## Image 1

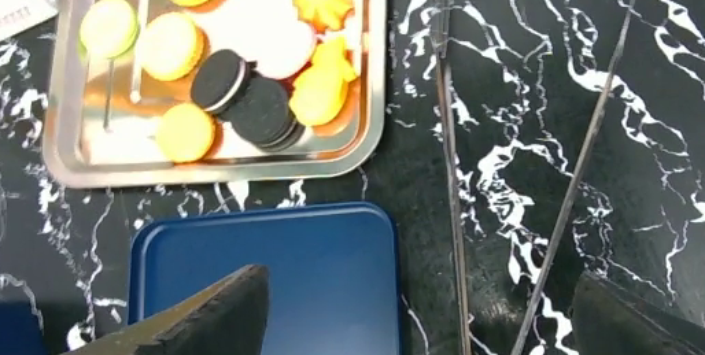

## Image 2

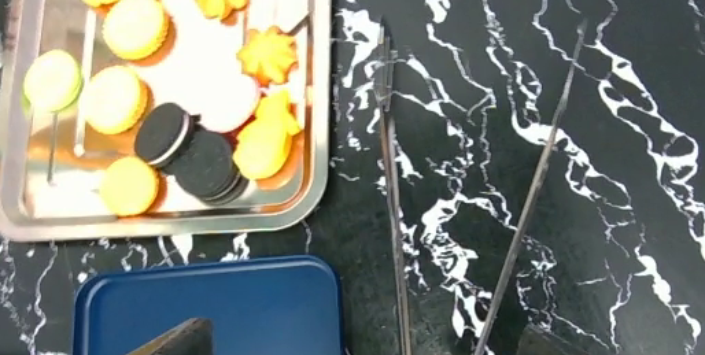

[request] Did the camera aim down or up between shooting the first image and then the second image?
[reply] up
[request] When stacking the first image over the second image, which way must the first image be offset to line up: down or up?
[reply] down
